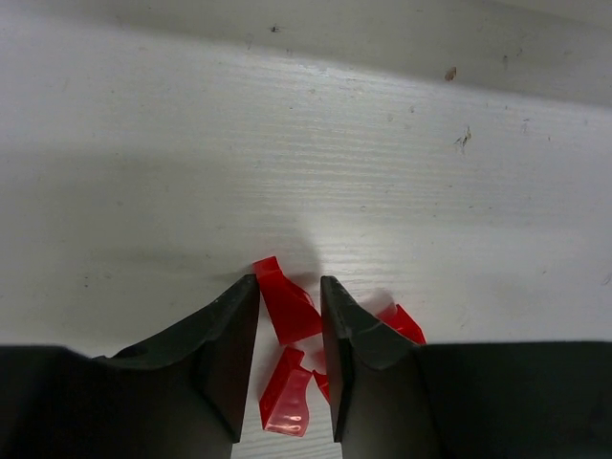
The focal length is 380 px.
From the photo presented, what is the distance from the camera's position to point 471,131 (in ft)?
0.506

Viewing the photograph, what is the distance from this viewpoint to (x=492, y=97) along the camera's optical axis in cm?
15.2

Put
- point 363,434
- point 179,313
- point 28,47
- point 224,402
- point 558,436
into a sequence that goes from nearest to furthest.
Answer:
point 558,436
point 363,434
point 224,402
point 28,47
point 179,313

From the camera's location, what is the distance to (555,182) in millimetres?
171

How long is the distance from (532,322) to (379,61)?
0.507ft

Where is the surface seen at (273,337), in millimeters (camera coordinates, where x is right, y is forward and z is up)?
(-15, 163, -45)

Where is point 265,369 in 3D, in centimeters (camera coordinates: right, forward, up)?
(-1.9, 16.8, -6.1)

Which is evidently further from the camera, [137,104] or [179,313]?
[179,313]

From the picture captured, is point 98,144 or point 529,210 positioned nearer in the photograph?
point 98,144

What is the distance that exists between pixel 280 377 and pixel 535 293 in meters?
0.135

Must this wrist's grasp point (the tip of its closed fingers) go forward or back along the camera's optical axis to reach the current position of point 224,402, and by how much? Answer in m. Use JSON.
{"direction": "back", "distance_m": 0.058}

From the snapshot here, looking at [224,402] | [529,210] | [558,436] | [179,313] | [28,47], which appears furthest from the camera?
[529,210]

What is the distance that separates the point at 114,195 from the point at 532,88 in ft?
0.559

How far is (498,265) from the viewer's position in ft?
0.586

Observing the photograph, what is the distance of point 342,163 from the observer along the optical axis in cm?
14.6

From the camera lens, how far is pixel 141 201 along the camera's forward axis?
0.134 metres

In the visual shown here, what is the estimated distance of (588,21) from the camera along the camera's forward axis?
0.493 ft

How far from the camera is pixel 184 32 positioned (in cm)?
12.1

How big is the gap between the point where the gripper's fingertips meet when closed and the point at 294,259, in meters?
0.008

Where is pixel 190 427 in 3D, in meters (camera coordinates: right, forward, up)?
(-0.021, 0.067, -0.035)

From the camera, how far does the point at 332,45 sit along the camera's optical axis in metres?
0.132

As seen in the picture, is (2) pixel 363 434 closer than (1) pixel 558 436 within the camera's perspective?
No

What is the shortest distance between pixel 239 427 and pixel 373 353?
7.0 cm

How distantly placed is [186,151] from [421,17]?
0.098 m

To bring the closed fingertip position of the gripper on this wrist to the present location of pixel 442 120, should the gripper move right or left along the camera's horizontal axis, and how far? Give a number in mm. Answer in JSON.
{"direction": "right", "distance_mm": 60}

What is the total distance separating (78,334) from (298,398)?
9.2cm

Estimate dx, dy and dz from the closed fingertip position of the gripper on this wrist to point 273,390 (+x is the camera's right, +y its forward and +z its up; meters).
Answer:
(-0.009, 0.012, -0.051)
